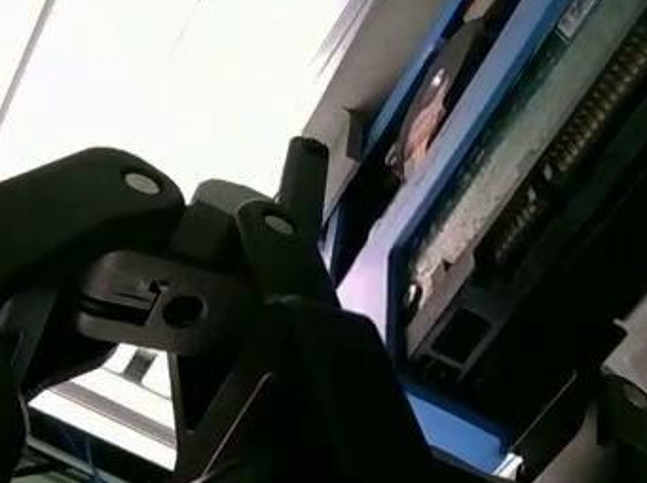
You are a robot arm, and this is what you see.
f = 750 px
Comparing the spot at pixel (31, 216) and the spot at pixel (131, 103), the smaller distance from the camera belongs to the spot at pixel (31, 216).
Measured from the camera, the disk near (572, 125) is 9.3 cm away.
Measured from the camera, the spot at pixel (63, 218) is 9.5 cm away.
